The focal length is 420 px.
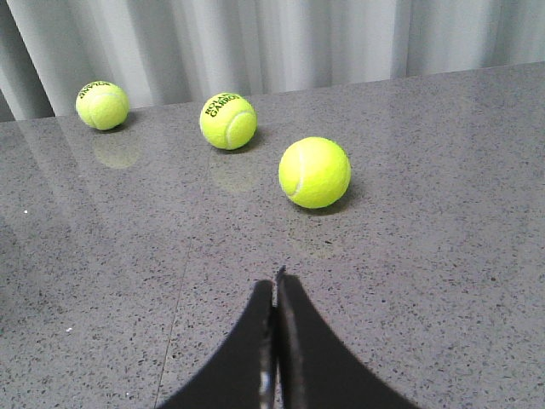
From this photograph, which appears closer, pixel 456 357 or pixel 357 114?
pixel 456 357

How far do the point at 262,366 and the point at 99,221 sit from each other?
1.273 feet

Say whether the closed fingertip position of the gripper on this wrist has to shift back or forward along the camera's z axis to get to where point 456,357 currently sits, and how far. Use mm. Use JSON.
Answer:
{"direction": "forward", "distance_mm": 148}

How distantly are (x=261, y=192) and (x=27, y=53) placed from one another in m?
0.479

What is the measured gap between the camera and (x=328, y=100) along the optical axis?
2.002 ft

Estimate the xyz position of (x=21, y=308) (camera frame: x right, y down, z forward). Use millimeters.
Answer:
(-197, 91, 337)

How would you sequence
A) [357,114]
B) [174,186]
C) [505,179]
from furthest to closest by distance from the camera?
[357,114], [174,186], [505,179]

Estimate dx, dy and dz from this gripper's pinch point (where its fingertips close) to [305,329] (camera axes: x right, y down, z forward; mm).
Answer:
(4, -5, -31)

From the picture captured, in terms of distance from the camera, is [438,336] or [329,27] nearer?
[438,336]

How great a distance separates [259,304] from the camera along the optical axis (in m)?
0.096

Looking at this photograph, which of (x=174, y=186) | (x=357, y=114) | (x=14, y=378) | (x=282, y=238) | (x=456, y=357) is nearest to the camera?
(x=456, y=357)

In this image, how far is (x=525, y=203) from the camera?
1.234ft

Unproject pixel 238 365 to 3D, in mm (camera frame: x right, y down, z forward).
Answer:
(-5, 30, 73)

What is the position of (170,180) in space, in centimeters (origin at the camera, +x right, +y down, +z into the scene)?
(-11.1, -1.6, 47.2)

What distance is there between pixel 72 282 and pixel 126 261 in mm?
45

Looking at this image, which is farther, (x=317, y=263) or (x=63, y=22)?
(x=63, y=22)

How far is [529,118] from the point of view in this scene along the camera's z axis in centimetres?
50.0

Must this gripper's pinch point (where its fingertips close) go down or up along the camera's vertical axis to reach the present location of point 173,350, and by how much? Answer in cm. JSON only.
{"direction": "down", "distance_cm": 7.5}

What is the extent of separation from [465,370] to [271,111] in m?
0.425

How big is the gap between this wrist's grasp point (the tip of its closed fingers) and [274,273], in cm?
22.4

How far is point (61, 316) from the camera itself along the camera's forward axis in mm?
325

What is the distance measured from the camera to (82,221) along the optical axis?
427 mm

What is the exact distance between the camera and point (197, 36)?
24.76 inches

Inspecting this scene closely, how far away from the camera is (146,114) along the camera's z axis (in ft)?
2.076

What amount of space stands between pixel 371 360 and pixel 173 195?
0.266 metres

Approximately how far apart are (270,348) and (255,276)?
10.21 inches

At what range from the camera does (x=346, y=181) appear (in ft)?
1.253
